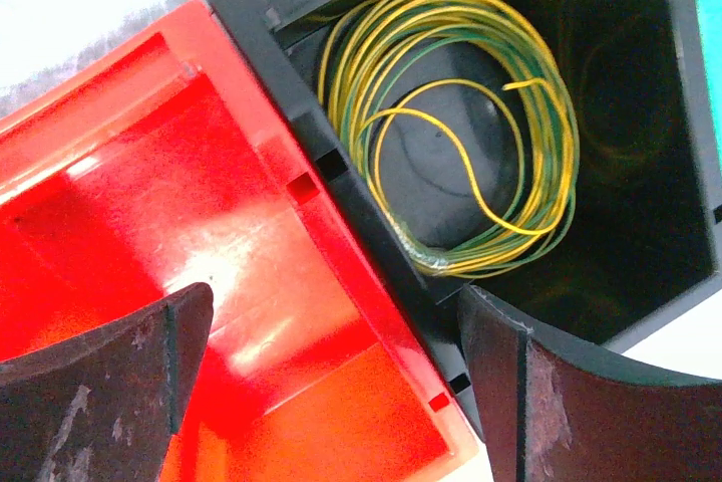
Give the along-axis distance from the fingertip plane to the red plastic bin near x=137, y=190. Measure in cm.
4.5cm
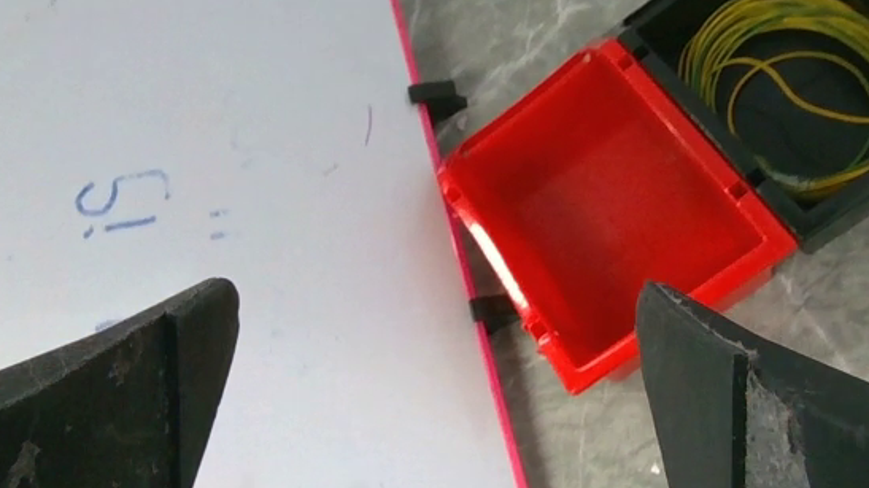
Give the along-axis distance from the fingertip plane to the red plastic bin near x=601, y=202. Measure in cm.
19.0cm
